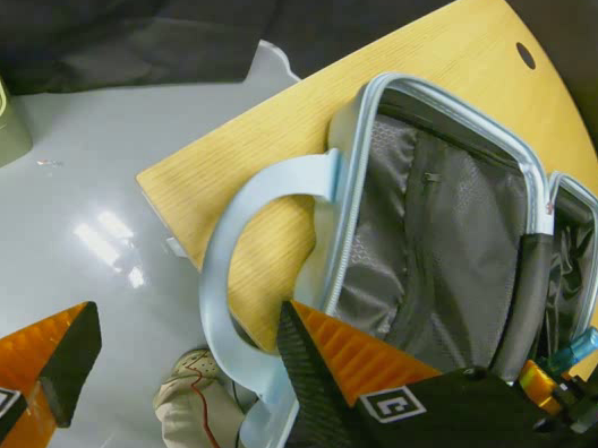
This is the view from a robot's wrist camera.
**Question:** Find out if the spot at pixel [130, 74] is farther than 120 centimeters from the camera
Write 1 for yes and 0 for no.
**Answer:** 0

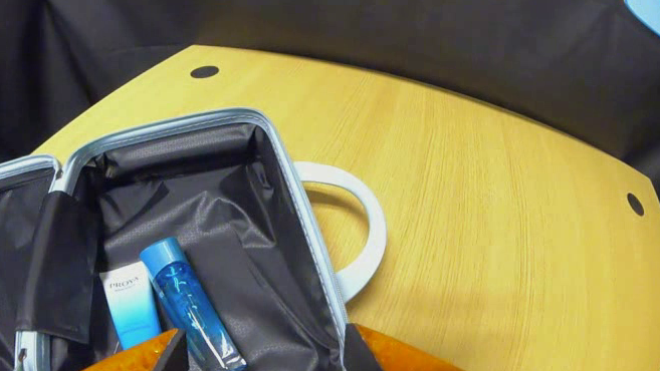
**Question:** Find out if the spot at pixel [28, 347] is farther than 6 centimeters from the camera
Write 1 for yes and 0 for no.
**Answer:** 1

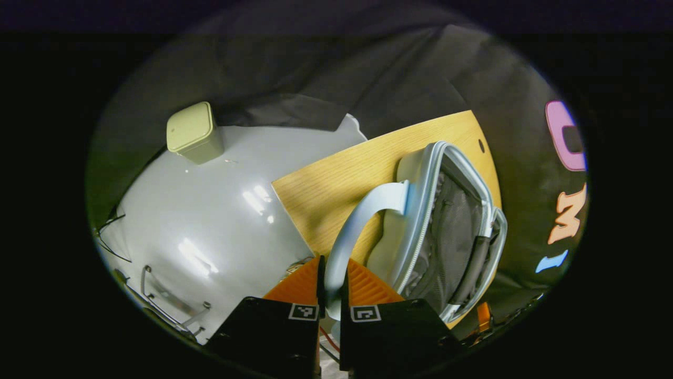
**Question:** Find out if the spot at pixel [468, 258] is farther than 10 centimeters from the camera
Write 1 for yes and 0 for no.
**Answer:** 1

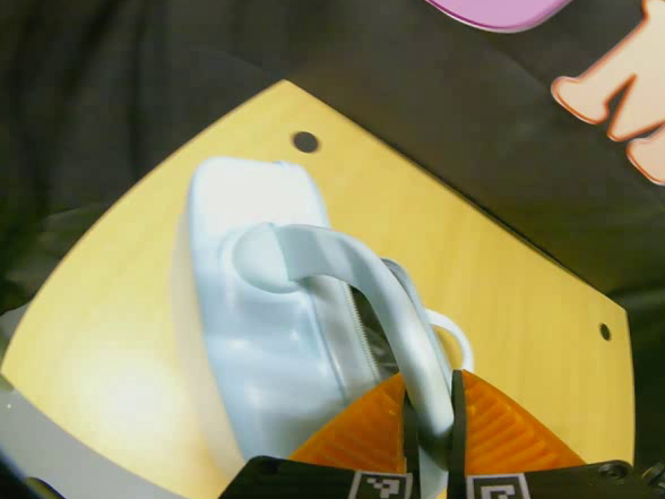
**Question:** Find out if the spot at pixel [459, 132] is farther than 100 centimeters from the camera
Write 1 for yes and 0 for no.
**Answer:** 0

